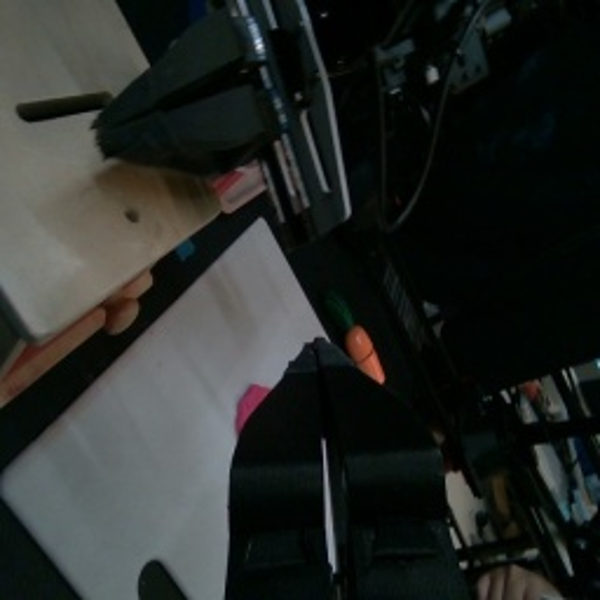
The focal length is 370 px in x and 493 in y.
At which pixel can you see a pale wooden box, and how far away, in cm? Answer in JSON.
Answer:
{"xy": [90, 235], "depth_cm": 13.0}

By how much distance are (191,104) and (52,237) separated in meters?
0.07

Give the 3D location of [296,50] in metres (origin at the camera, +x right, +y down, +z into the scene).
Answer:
(-0.002, -0.096, 0.186)

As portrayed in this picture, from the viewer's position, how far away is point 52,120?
133mm

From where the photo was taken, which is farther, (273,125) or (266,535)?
(273,125)

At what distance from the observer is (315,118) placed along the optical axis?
0.20 m

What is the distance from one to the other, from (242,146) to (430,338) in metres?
0.55

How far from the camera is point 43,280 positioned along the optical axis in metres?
0.11

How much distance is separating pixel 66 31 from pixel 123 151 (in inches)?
1.99

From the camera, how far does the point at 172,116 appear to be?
0.15 meters

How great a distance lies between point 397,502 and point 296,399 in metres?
0.04

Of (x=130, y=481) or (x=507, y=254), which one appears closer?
(x=130, y=481)

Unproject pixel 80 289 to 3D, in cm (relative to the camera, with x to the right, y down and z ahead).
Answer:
(-7.3, -0.3, 12.2)

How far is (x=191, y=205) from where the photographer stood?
0.17 m

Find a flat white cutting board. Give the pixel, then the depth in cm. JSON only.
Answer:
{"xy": [139, 423], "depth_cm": 24.9}

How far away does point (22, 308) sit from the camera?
107 mm

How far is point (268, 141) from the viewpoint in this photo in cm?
18.7

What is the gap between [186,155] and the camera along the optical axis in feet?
0.51

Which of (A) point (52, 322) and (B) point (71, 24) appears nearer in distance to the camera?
(A) point (52, 322)
